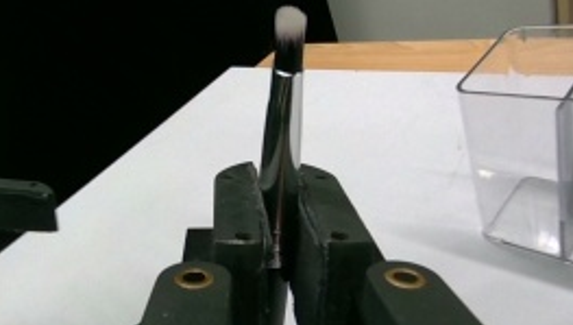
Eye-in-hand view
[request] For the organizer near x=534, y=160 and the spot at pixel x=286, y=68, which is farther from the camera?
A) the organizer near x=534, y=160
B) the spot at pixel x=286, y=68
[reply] A) the organizer near x=534, y=160
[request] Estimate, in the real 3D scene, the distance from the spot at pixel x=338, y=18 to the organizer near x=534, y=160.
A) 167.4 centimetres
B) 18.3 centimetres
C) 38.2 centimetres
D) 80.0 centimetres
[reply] A) 167.4 centimetres
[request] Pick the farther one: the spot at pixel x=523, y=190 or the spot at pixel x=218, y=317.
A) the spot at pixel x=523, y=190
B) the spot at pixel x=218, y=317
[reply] A) the spot at pixel x=523, y=190
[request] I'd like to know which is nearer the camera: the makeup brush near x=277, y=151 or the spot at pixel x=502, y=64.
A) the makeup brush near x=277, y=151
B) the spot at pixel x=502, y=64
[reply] A) the makeup brush near x=277, y=151
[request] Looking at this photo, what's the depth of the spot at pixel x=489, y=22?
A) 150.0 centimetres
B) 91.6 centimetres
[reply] A) 150.0 centimetres
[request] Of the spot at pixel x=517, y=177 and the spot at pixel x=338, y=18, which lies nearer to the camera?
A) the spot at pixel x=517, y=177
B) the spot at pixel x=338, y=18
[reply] A) the spot at pixel x=517, y=177
